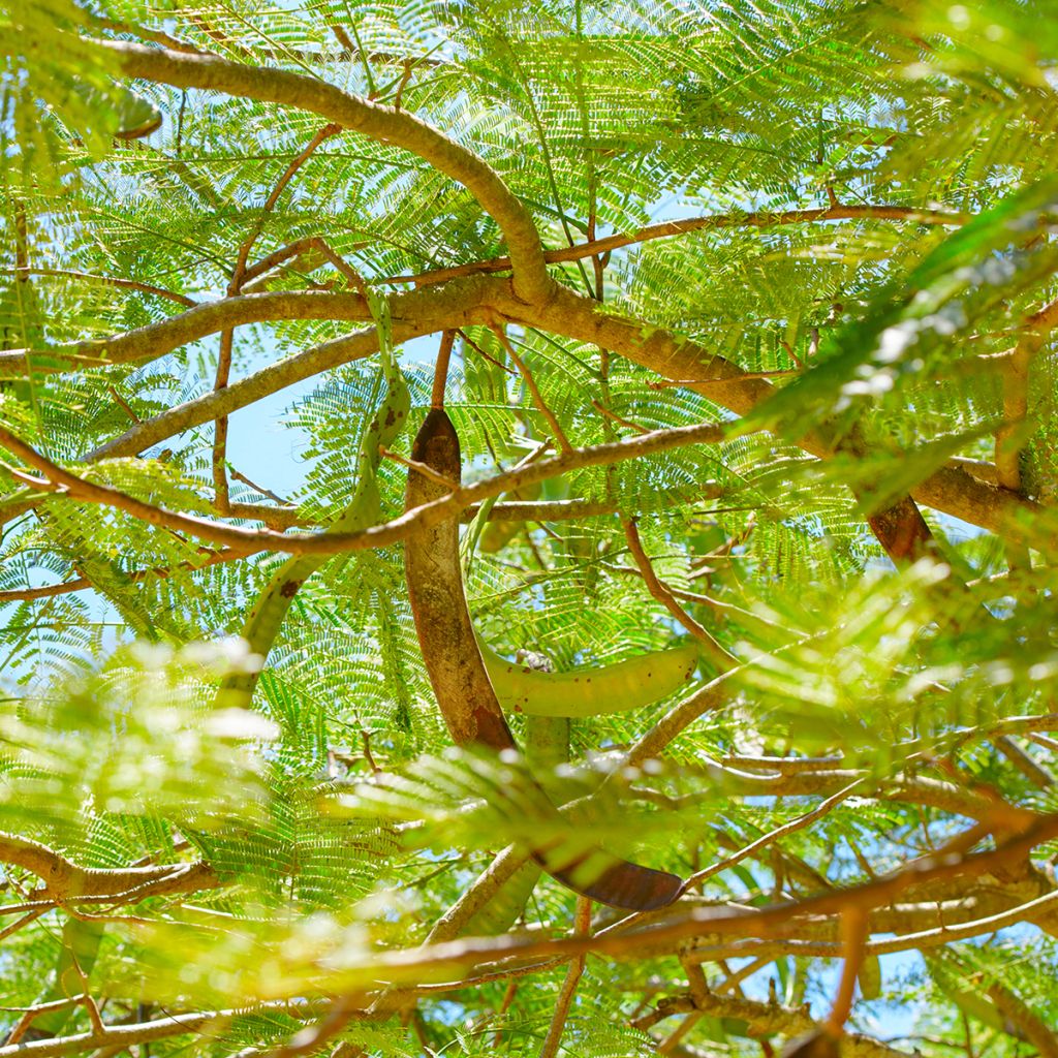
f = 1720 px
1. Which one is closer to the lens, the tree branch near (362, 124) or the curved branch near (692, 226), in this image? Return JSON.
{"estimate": "tree branch"}
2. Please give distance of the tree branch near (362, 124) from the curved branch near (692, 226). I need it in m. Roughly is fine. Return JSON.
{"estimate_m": 0.4}
